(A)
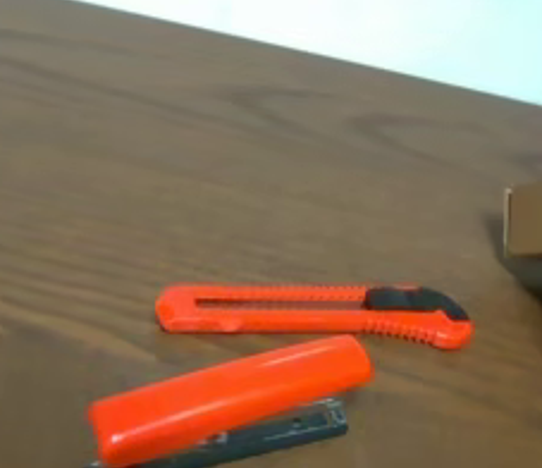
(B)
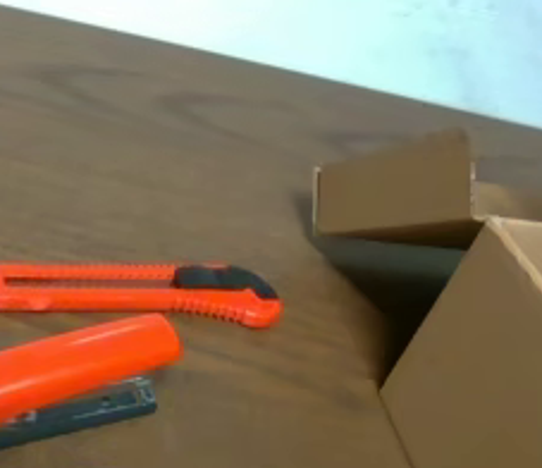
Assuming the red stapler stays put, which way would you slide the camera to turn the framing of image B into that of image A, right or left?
left
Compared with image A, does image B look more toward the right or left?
right
